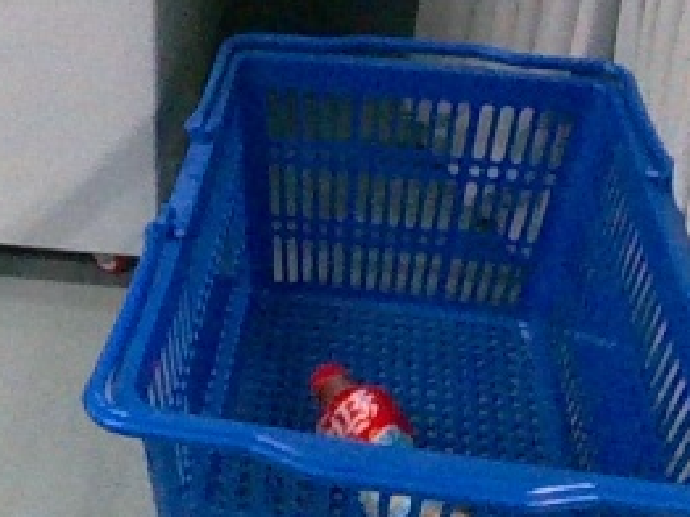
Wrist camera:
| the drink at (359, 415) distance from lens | 755 millimeters |
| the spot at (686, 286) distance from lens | 584 millimeters |
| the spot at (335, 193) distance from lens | 881 millimeters |
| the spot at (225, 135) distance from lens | 755 millimeters |
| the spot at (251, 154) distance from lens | 851 millimeters |
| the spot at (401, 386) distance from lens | 857 millimeters |
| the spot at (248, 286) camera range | 878 millimeters |
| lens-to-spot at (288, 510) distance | 576 millimeters |
